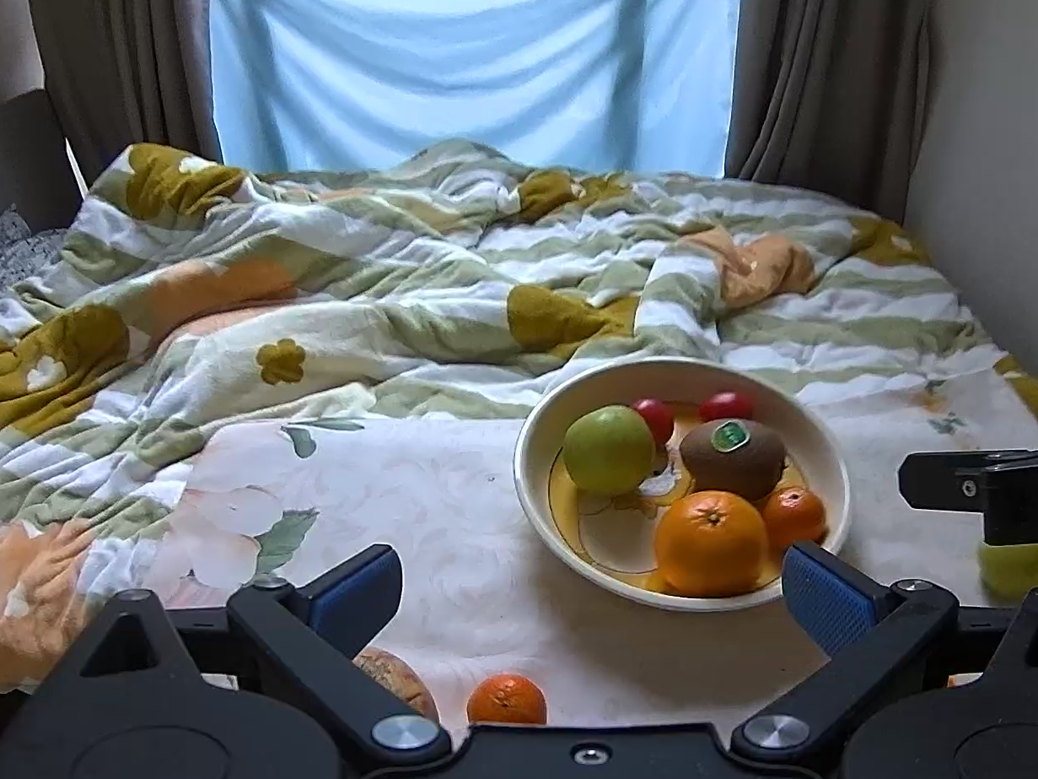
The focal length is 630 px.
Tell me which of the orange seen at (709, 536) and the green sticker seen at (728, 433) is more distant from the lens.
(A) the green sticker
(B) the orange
(A) the green sticker
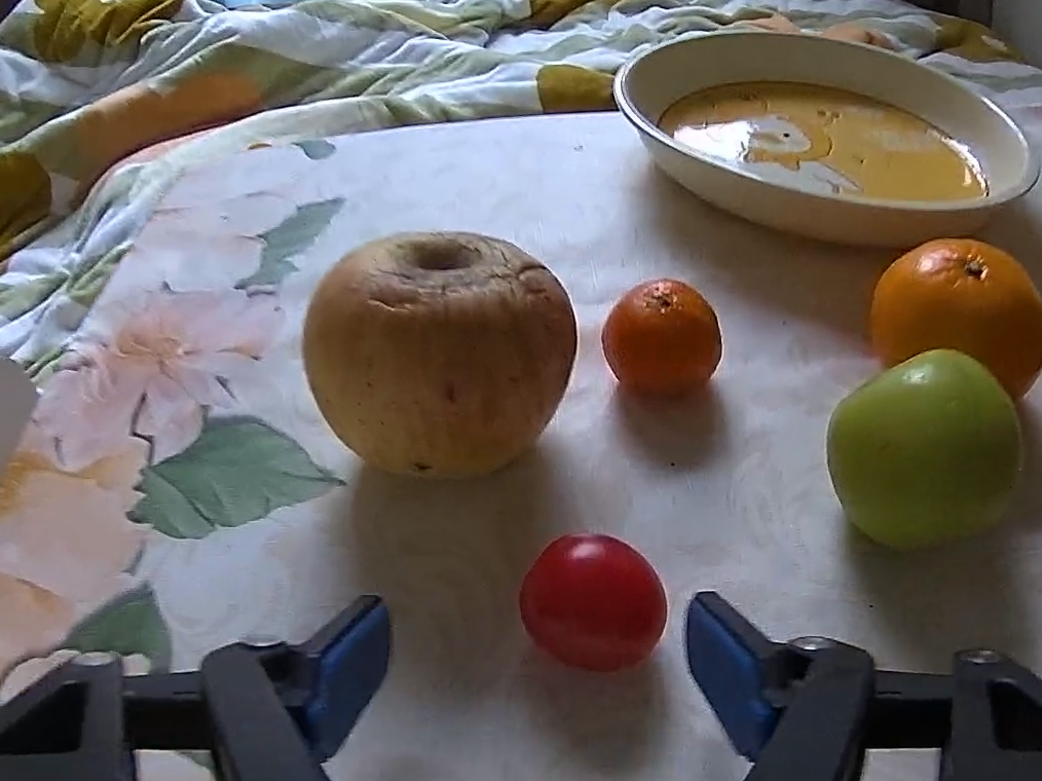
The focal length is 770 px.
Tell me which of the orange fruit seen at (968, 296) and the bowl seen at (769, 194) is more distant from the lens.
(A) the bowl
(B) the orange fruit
(A) the bowl
